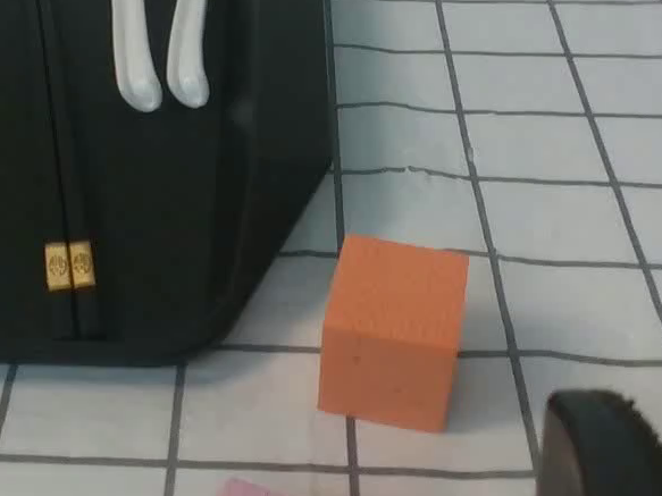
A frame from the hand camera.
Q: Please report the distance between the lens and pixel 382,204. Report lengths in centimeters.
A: Approximately 33.9 cm.
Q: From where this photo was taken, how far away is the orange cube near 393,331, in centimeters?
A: Approximately 25.1 cm.
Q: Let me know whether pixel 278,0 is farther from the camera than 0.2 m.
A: Yes.
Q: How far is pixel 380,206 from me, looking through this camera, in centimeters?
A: Approximately 33.9 cm.
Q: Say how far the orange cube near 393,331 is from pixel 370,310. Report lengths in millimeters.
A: Approximately 8 mm.
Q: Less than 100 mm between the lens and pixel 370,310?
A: No.
